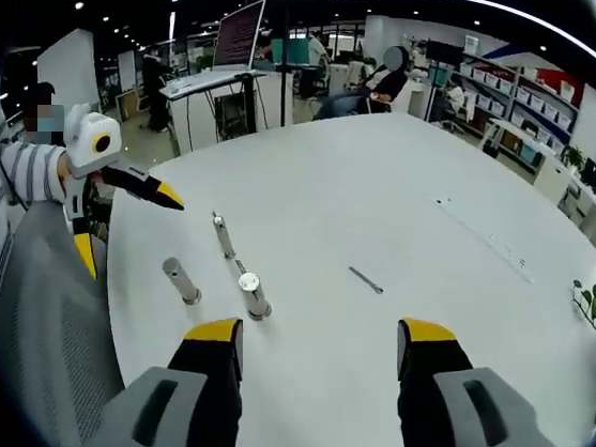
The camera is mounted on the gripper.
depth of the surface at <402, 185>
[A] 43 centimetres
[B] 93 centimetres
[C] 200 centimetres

[A]

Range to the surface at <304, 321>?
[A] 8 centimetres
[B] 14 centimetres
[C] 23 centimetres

[C]

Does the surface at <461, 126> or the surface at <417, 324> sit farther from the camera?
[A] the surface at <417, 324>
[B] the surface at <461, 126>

[B]

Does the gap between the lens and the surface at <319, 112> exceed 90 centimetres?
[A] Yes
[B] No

[A]

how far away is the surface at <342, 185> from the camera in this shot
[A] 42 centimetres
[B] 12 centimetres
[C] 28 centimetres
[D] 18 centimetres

[A]

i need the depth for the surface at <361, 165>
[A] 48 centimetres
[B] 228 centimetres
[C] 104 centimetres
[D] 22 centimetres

[A]

